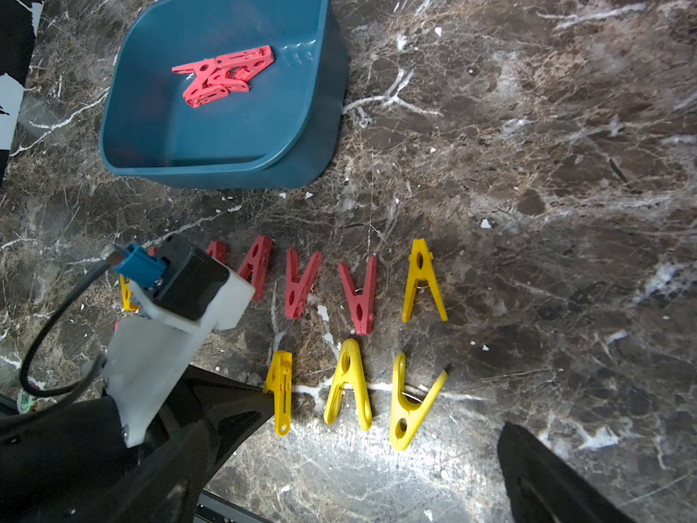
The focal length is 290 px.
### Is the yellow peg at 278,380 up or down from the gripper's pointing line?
Down

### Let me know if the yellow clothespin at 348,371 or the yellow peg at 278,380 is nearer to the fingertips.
The yellow clothespin

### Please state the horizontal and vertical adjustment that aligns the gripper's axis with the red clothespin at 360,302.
Right: 0.2in, then down: 1.2in

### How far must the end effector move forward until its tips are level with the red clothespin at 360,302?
4.9in

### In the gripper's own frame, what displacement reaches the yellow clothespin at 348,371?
Left: 0.1in, then down: 2.8in, then forward: 3.9in

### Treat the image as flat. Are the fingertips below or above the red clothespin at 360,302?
Below

